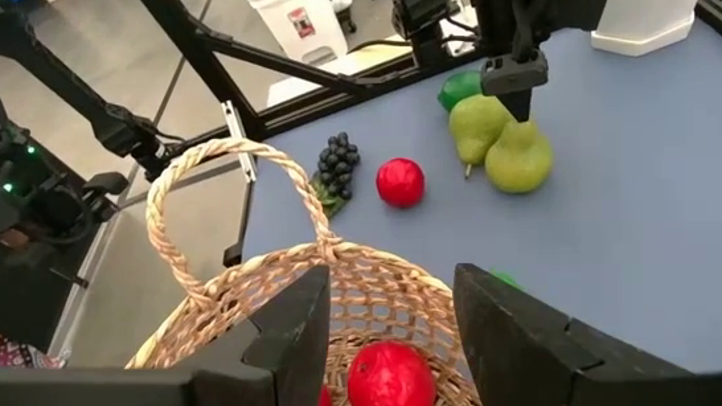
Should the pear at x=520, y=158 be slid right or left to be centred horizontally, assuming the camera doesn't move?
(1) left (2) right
1
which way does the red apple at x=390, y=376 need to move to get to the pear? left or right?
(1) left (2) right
2
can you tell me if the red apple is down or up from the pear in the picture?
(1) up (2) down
2
